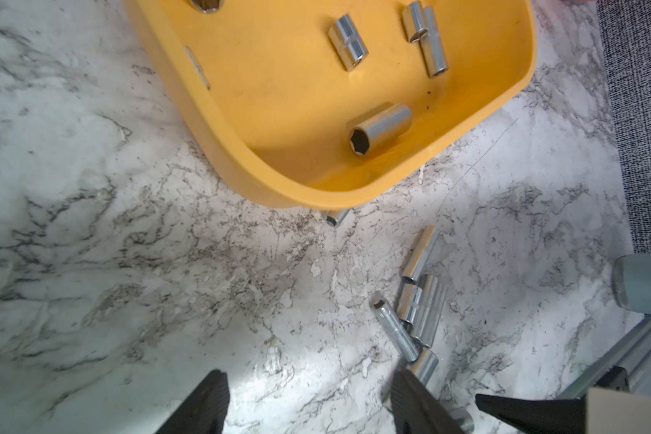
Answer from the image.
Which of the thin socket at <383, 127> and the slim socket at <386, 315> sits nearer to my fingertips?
the slim socket
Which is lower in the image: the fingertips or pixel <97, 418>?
pixel <97, 418>
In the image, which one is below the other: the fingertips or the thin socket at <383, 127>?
the fingertips
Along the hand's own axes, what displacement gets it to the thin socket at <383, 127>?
right: 51 mm / up: 71 mm / forward: 113 mm
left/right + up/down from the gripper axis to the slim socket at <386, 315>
right: 54 mm / down: 32 mm
